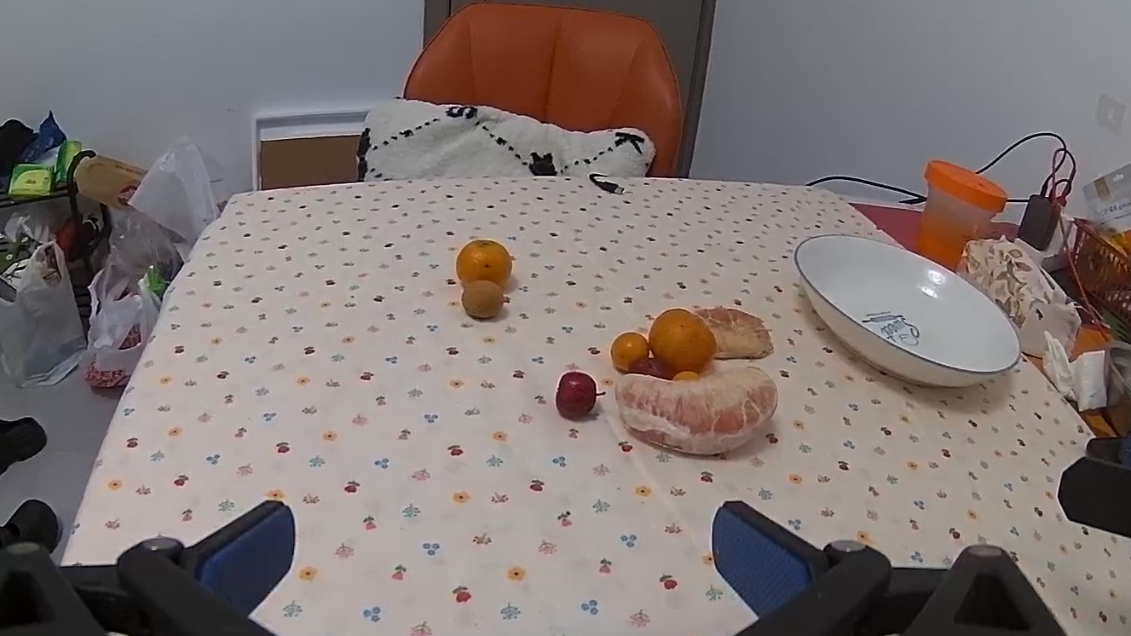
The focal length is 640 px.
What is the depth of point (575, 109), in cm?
100.1
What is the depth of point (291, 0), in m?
1.40
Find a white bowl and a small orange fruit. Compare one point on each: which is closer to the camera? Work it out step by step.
White bowl: at (903, 312), depth ≈ 44.7 cm
Small orange fruit: at (681, 338), depth ≈ 34.5 cm
Compare the depths: 34.5 < 44.7
Answer: small orange fruit
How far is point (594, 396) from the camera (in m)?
0.33
